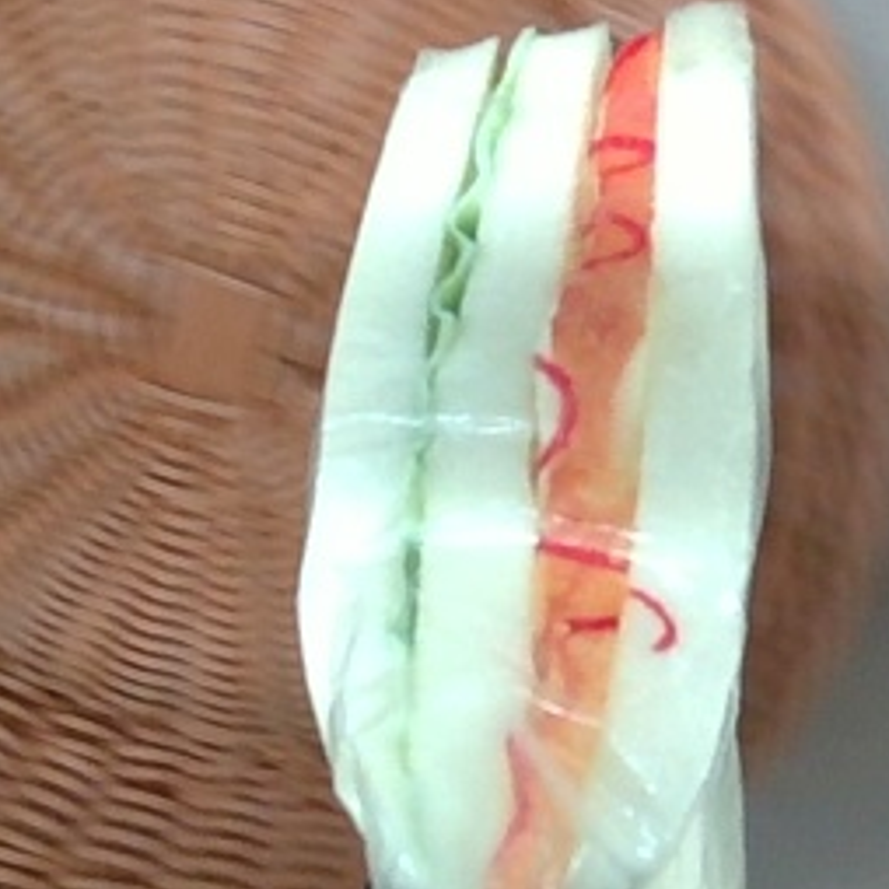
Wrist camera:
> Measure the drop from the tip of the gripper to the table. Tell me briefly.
The fingertips are 0.167 metres off the table.
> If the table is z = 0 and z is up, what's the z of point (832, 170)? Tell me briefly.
Relative to the table, the height of point (832, 170) is 0.061 metres.
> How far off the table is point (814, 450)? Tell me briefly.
Point (814, 450) is 0.056 metres above the table.
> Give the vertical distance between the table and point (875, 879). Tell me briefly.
Relative to the table, the height of point (875, 879) is 0.000 metres.
